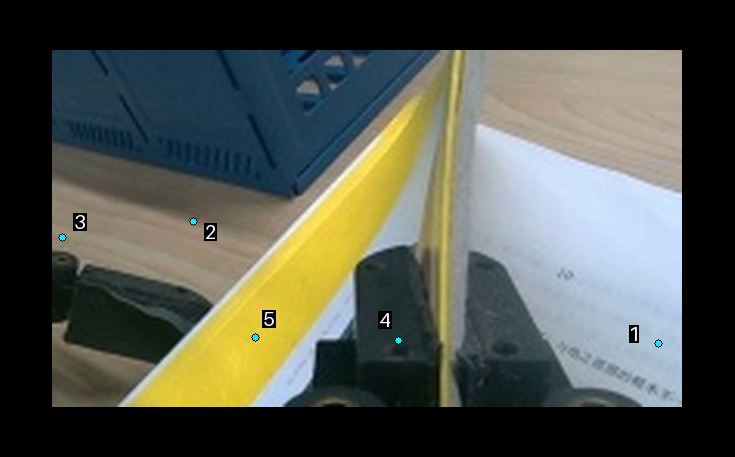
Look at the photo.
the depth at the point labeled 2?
roughly 0.279 m
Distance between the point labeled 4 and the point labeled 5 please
roughly 0.104 m
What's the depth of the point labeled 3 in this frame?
roughly 0.301 m
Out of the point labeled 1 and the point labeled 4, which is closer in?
the point labeled 4
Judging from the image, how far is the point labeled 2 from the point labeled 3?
roughly 0.068 m
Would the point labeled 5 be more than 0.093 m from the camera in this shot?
yes
